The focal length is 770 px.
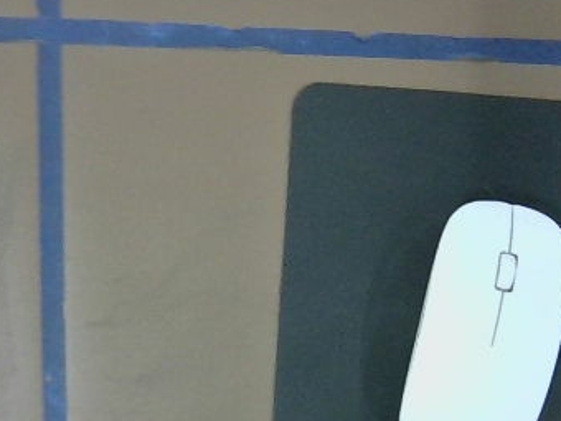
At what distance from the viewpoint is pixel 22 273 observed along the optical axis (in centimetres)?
31.9

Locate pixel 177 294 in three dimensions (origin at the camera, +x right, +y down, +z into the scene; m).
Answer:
(-0.043, 0.035, 0.322)

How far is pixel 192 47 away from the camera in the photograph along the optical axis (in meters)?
0.313

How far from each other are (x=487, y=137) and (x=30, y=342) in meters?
0.209

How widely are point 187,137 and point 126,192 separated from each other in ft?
0.110

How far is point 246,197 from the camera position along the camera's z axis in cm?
31.8

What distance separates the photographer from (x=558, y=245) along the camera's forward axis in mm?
307

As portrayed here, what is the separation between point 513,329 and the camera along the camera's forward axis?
11.98 inches

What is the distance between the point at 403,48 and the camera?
1.030 ft

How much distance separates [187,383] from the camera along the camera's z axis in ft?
1.066

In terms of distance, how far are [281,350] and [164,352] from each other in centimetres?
5.0

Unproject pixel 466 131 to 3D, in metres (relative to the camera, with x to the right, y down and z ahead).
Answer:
(0.076, -0.032, 0.317)

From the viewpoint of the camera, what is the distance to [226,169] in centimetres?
31.7

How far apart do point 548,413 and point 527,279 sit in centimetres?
6.9

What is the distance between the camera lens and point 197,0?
31.1cm

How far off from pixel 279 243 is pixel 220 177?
0.120 ft

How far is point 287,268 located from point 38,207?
10.5 cm

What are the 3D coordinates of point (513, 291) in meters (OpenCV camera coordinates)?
(0.093, 0.032, 0.303)
